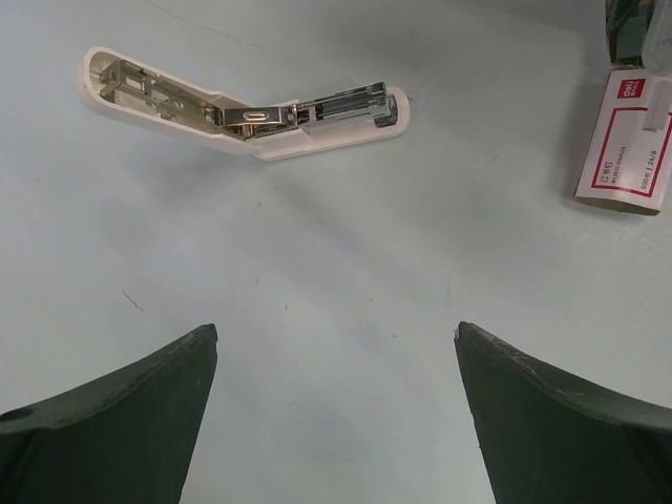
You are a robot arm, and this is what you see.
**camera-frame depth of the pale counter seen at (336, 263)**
26.0 cm

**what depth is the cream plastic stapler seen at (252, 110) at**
24.7 cm

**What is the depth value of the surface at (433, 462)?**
23.7 cm

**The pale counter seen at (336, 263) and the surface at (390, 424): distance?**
10.3 cm

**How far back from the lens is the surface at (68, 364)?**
31.9 cm

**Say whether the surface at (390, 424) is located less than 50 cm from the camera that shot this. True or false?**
true

